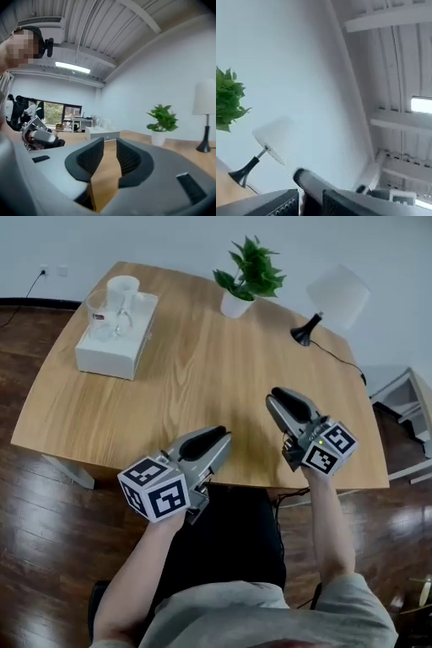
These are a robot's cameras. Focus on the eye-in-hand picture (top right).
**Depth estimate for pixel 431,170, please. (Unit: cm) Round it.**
around 291 centimetres

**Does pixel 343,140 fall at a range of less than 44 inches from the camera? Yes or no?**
no

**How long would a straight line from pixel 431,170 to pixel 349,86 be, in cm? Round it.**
around 261 centimetres

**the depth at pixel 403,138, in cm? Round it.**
around 290 centimetres

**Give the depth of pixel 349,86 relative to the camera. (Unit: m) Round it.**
around 2.28 metres

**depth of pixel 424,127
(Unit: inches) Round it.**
around 90 inches

